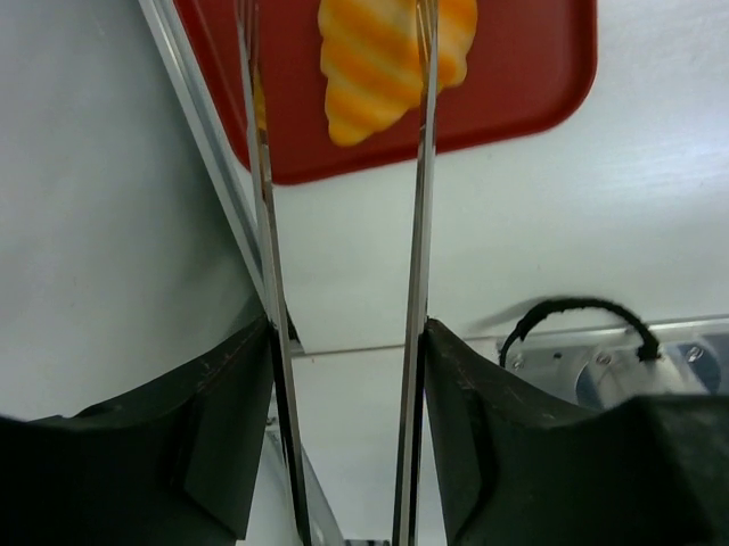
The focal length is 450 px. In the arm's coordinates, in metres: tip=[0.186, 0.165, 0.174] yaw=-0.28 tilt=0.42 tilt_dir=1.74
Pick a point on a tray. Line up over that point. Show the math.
Tray: pixel (532, 57)
Where the gripper would land: (406, 182)
Error right in the picture ≈ 0.069 m
Error up in the picture ≈ 0.076 m
Picture right, in the arm's axes = (cos(yaw), sin(yaw)) = (cos(-0.28), sin(-0.28)) = (0.961, -0.276)
Picture up, in the arm's axes = (-sin(yaw), cos(yaw)) = (0.276, 0.961)
Move = error right × picture right + error up × picture up = 0.069 × (0.961, -0.276) + 0.076 × (0.276, 0.961) = (0.087, 0.054) m
Goal = tip + move = (0.186, 0.165) + (0.087, 0.054) = (0.273, 0.219) m
Distance to move = √(0.087² + 0.054²) = 0.102 m
Lined up already (within 0.02 m)? 0.102 ≥ 0.02, so no
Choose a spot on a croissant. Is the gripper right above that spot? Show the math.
Croissant: pixel (370, 61)
Where the gripper would land: (406, 182)
Error right in the picture ≈ -0.014 m
Error up in the picture ≈ 0.075 m
Picture right, in the arm's axes = (cos(yaw), sin(yaw)) = (cos(-0.28), sin(-0.28)) = (0.961, -0.276)
Picture up, in the arm's axes = (-sin(yaw), cos(yaw)) = (0.276, 0.961)
Move = error right × picture right + error up × picture up = -0.014 × (0.961, -0.276) + 0.075 × (0.276, 0.961) = (0.007, 0.076) m
Goal = tip + move = (0.186, 0.165) + (0.007, 0.076) = (0.193, 0.241) m
Distance to move = √(0.007² + 0.076²) = 0.076 m
Lined up (within 0.02 m)? 0.076 ≥ 0.02, so no
